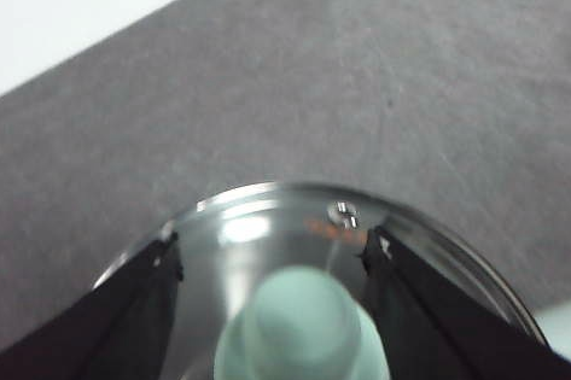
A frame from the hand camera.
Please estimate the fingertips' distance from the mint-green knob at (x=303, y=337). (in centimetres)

The mint-green knob at (x=303, y=337) is 3.0 centimetres away.

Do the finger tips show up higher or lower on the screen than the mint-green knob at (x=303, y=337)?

In the picture, the finger tips appear higher than the mint-green knob at (x=303, y=337).

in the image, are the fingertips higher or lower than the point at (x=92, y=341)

The fingertips are higher in the image.

